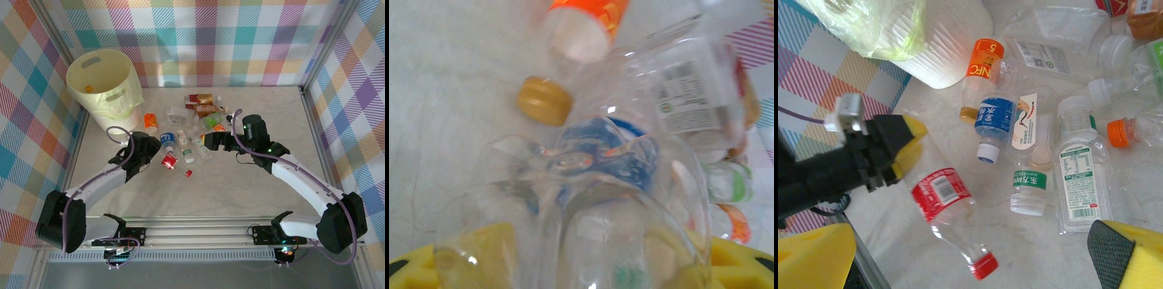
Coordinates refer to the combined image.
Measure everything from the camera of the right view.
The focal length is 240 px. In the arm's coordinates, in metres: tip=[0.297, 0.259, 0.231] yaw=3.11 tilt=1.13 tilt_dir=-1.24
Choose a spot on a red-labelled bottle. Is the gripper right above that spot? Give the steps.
Red-labelled bottle: pixel (941, 191)
Going straight down, the gripper lands at: (1098, 266)
Offset right in the picture: about -0.124 m
Offset up in the picture: about 0.079 m
Picture right, in the arm's axes = (cos(yaw), sin(yaw)) = (cos(3.11), sin(3.11)) = (-1.000, 0.032)
Picture up, in the arm's axes = (-sin(yaw), cos(yaw)) = (-0.032, -1.000)
Move = offset right * picture right + offset up * picture up = -0.124 * (-1.000, 0.032) + 0.079 * (-0.032, -1.000) = (0.121, -0.083) m
Goal = tip + move = (0.297, 0.259) + (0.121, -0.083) = (0.418, 0.176) m
Length of the move = sqrt(0.121^2 + (-0.083)^2) = 0.147 m
Lined up (within 0.02 m)? 0.147 >= 0.02, so no
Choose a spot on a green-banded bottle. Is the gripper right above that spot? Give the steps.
Green-banded bottle: pixel (1028, 180)
Going straight down, the gripper lands at: (1098, 266)
Offset right in the picture: about -0.042 m
Offset up in the picture: about 0.090 m
Picture right, in the arm's axes = (cos(yaw), sin(yaw)) = (cos(3.11), sin(3.11)) = (-1.000, 0.032)
Picture up, in the arm's axes = (-sin(yaw), cos(yaw)) = (-0.032, -1.000)
Move = offset right * picture right + offset up * picture up = -0.042 * (-1.000, 0.032) + 0.090 * (-0.032, -1.000) = (0.039, -0.091) m
Goal = tip + move = (0.297, 0.259) + (0.039, -0.091) = (0.336, 0.168) m
Length of the move = sqrt(0.039^2 + (-0.091)^2) = 0.099 m
Lined up (within 0.02 m)? 0.099 >= 0.02, so no
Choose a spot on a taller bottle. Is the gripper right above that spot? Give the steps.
Taller bottle: pixel (1081, 180)
Going straight down, the gripper lands at: (1098, 266)
Offset right in the picture: about 0.017 m (as if seen from straight overhead; perspective puts the point's pixel left of the landing spot)
Offset up in the picture: about 0.070 m
Picture right, in the arm's axes = (cos(yaw), sin(yaw)) = (cos(3.11), sin(3.11)) = (-1.000, 0.032)
Picture up, in the arm's axes = (-sin(yaw), cos(yaw)) = (-0.032, -1.000)
Move = offset right * picture right + offset up * picture up = 0.017 * (-1.000, 0.032) + 0.070 * (-0.032, -1.000) = (-0.019, -0.069) m
Goal = tip + move = (0.297, 0.259) + (-0.019, -0.069) = (0.278, 0.190) m
Length of the move = sqrt((-0.019)^2 + (-0.069)^2) = 0.072 m
Lined up (within 0.02 m)? 0.072 >= 0.02, so no
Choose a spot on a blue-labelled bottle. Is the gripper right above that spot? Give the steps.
Blue-labelled bottle: pixel (992, 120)
Going straight down, the gripper lands at: (1098, 266)
Offset right in the picture: about -0.075 m
Offset up in the picture: about 0.186 m
Picture right, in the arm's axes = (cos(yaw), sin(yaw)) = (cos(3.11), sin(3.11)) = (-1.000, 0.032)
Picture up, in the arm's axes = (-sin(yaw), cos(yaw)) = (-0.032, -1.000)
Move = offset right * picture right + offset up * picture up = -0.075 * (-1.000, 0.032) + 0.186 * (-0.032, -1.000) = (0.069, -0.188) m
Goal = tip + move = (0.297, 0.259) + (0.069, -0.188) = (0.366, 0.071) m
Length of the move = sqrt(0.069^2 + (-0.188)^2) = 0.200 m
Lined up (within 0.02 m)? 0.200 >= 0.02, so no
